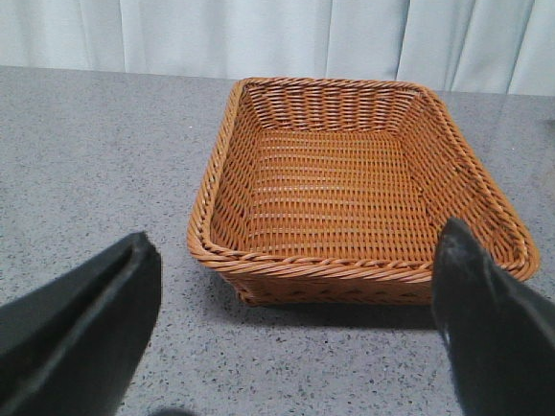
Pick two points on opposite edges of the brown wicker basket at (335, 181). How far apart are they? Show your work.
Actual size ≈ 24.3 cm
Edges: (199, 191), (499, 189)
Apparent size = √((499 − 199)² + (191 − 189)²) = 300 px
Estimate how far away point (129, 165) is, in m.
0.512
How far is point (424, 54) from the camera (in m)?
0.738
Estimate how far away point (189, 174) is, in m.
0.502
